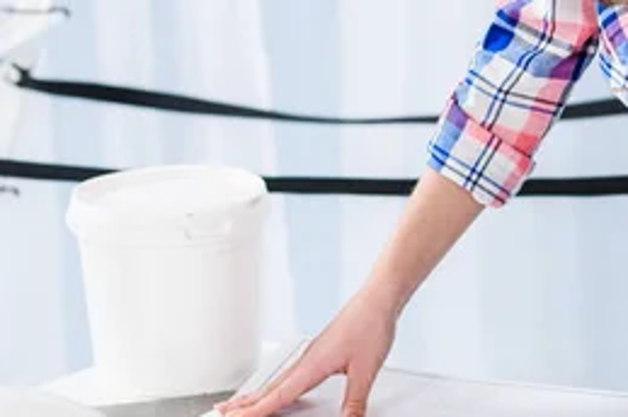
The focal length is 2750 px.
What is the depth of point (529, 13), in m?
2.068
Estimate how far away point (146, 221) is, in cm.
203.1
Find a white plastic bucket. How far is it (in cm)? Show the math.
Pixel: (170, 277)
Edges: (170, 166), (173, 396)
Apparent size = sqrt((173 - 170)**2 + (396 - 166)**2) = 230 px
Real size ~ 17.5 cm
Depth = focal length * real size / apparent size = 2750 * 17.5 / 230 = 209.2 cm
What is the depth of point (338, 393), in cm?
205.9
